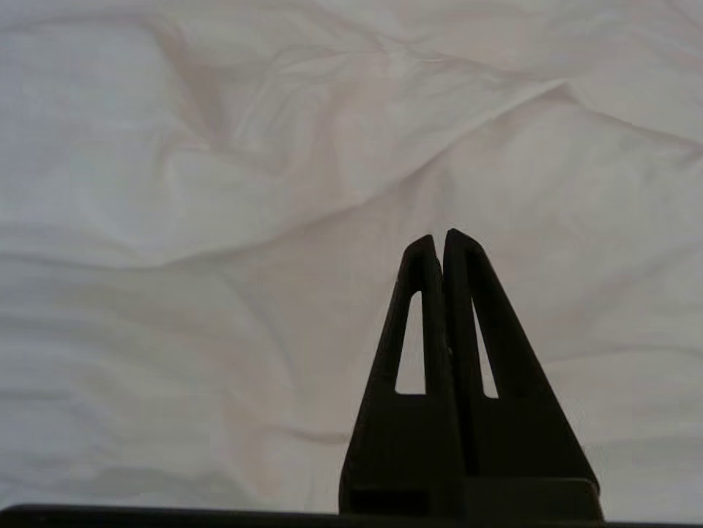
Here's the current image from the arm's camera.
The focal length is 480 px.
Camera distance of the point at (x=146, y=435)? The camera's distance to the point at (x=146, y=435) comes out to 27.4 centimeters.
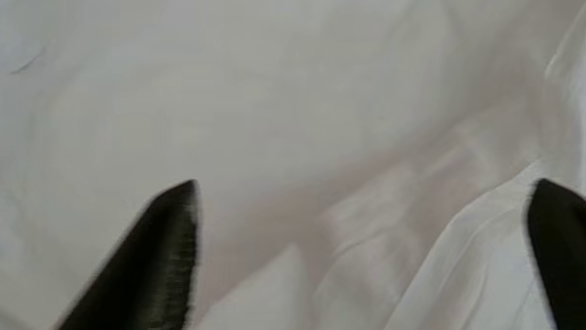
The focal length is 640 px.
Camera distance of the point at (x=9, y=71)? The camera's distance to the point at (x=9, y=71) comes out to 42.9 centimeters.
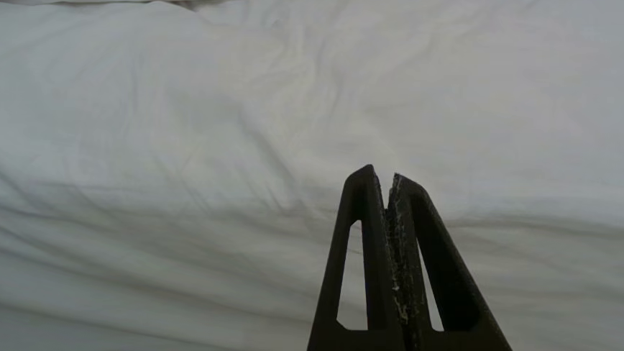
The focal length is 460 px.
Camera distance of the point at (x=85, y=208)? The camera's distance to the point at (x=85, y=208) comes out to 32.4 centimeters.
